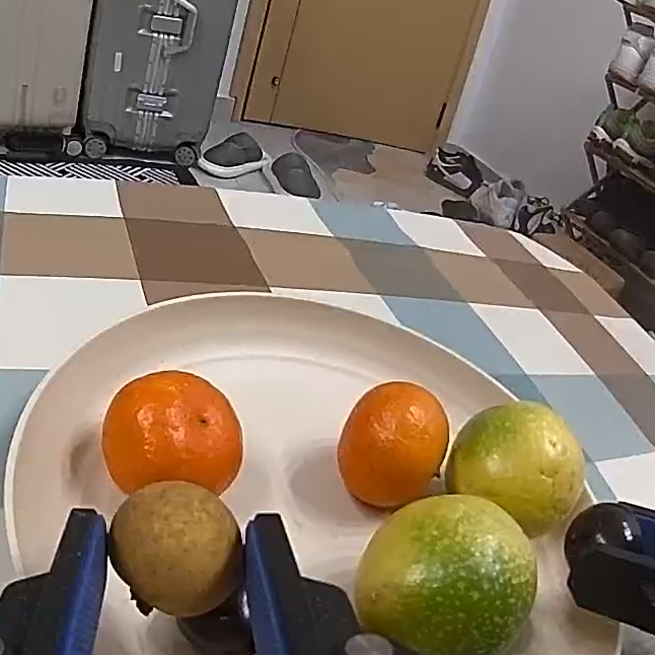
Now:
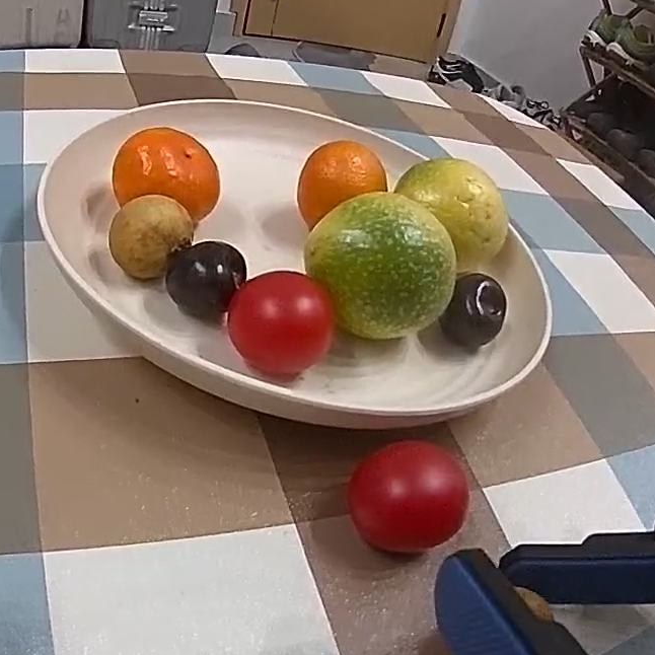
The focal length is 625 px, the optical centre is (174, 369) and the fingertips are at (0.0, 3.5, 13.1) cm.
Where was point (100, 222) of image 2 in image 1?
[86, 483]
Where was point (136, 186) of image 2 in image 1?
[138, 468]
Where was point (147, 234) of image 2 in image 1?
[156, 554]
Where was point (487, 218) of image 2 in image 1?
[570, 491]
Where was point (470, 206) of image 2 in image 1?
[555, 481]
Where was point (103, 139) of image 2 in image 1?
[98, 359]
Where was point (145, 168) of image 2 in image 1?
[148, 444]
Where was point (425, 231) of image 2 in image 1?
[509, 562]
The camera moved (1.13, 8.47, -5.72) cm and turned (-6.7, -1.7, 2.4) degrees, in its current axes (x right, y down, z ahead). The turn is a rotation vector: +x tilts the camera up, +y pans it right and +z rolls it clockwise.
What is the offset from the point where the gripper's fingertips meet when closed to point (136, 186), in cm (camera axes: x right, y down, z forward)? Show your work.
Same point in image 1: (138, 468)
Lens distortion: small
Corrected for the turn = (138, 468) rotated by (6.7, 1.7, -2.4) degrees = (160, 395)
Shift in y = 395 - 186 = 209 px
Pixels from centre = 395 - 369 = 26 px
Depth = (focal length * move down - pixels from centre * move ahead) / shift = (625 * 8.47 - 26 * (-5.72)) / 209 = (5293.75 - (-148.72)) / 209 = 5442.47 / 209 = 26.0 cm
Right of the camera ~ -1.6 cm
Down from the camera ~ -7.9 cm
From the fingertips = (right, down, depth) - fingertips = (-1.6, -7.9, 26.0) - (0.0, 3.5, 13.1) = (-1.6, -11.4, 12.9) cm
Between the fingers? no
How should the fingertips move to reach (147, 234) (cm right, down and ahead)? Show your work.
Same point in image 1: (156, 554)
Lens distortion: small
Corrected for the turn = (156, 554) rotated by (6.7, 1.7, -2.4) degrees = (181, 477)
Shift in y = 477 - 234 = 243 px
Pixels from centre = 477 - 369 = 108 px
Depth = (focal length * move down - pixels from centre * move ahead) / shift = (625 * 8.47 - 108 * (-5.72)) / 243 = (5293.75 - (-617.76)) / 243 = 5911.51 / 243 = 24.3 cm
Right of the camera = (x - centre x) * depth / focal length = (147 - 174) * 24.3 / 625 = -1.0 cm
Down from the camera = (y - centre y) * depth / focal length = (234 - 369) * 24.3 / 625 = -5.2 cm
From the fingertips = (right, down, depth) - fingertips = (-1.0, -5.2, 24.3) - (0.0, 3.5, 13.1) = (-1.0, -8.7, 11.2) cm
Between the fingers? no
